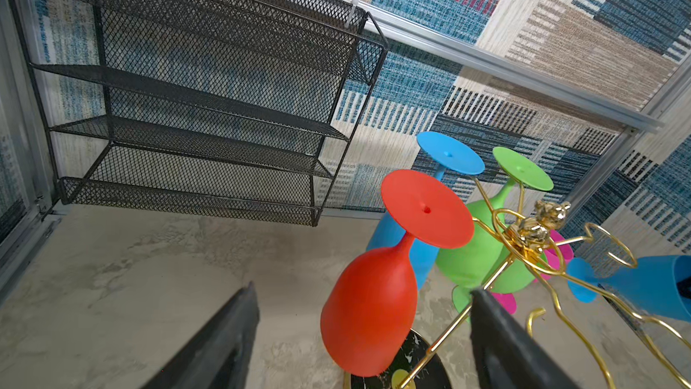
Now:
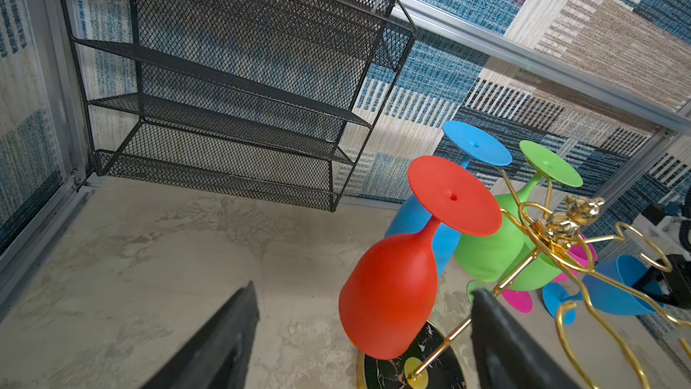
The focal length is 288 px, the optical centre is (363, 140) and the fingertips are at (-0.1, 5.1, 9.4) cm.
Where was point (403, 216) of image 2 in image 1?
[383, 228]
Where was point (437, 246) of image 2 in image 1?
[415, 257]
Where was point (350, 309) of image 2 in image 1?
[333, 326]
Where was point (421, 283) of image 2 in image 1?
[400, 296]
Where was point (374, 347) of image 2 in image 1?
[358, 364]
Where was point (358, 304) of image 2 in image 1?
[341, 321]
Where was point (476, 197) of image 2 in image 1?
[449, 208]
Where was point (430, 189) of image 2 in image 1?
[403, 204]
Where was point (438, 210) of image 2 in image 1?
[411, 225]
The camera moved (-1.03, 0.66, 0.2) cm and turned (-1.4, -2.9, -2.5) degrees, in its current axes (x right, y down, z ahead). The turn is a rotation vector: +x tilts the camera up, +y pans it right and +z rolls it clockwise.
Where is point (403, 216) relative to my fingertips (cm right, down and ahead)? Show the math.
Same point in image 1: (383, 228)
Lens distortion: small
With the camera's turn undone = (383, 228) rotated by (1.4, 2.9, 2.5) degrees = (394, 222)
Disparity in x = 394 − 403 = -9 px, too small to triangulate
Depth by eye ≈ 35.6 cm
Right of the camera ≈ 5.0 cm
Down from the camera ≈ 8.8 cm
From the fingertips = (right, down, depth) − fingertips = (5.0, 8.8, 35.6) − (-0.1, 5.1, 9.4) = (5.1, 3.7, 26.2) cm
Between the fingers? no
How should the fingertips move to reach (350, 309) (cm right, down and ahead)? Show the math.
Same point in image 1: (333, 326)
Lens distortion: small, but non-square pixels can throw off triangulation
Depth by eye ≈ 26.7 cm
Right of the camera ≈ -1.1 cm
Down from the camera ≈ 14.7 cm
From the fingertips = (right, down, depth) − fingertips = (-1.1, 14.7, 26.7) − (-0.1, 5.1, 9.4) = (-1.0, 9.6, 17.3) cm
Between the fingers? no
